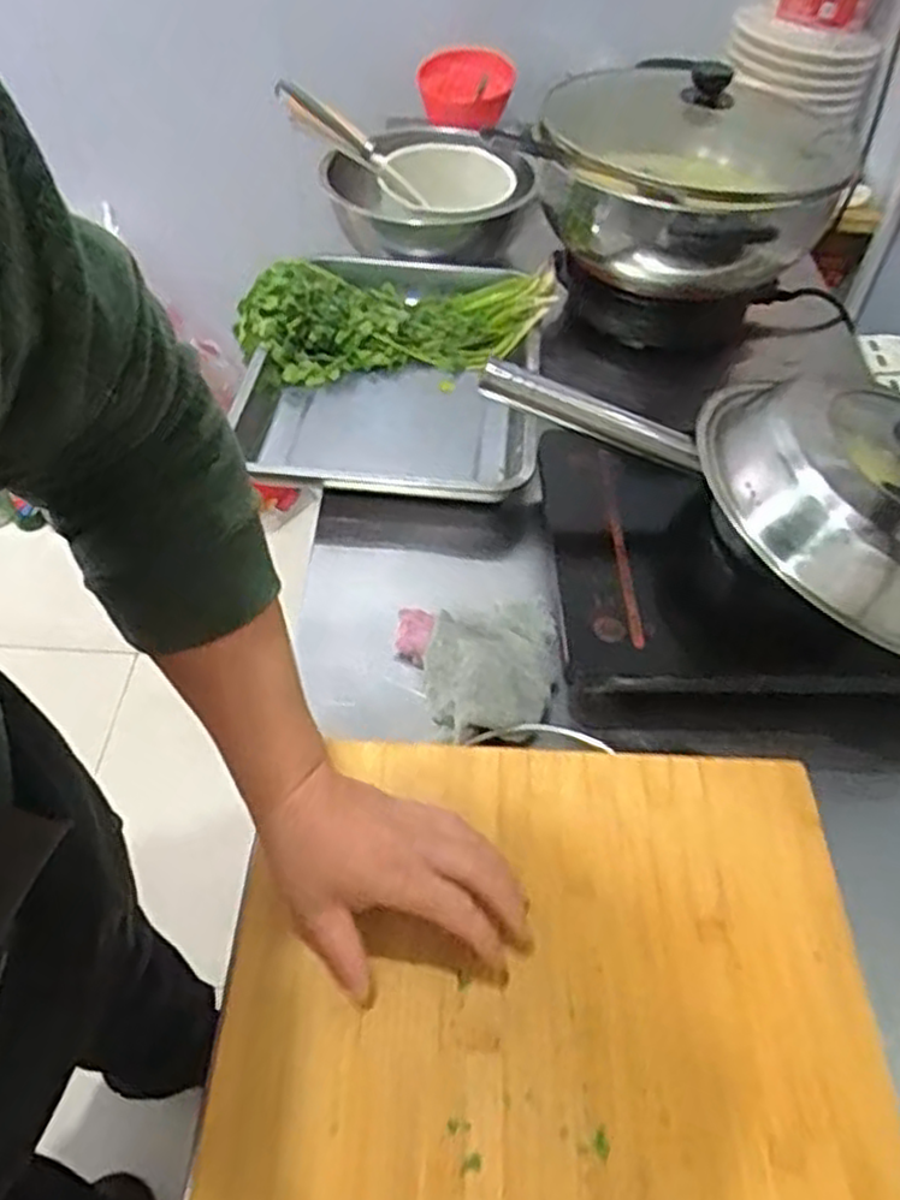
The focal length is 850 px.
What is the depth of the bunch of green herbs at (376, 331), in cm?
92.9
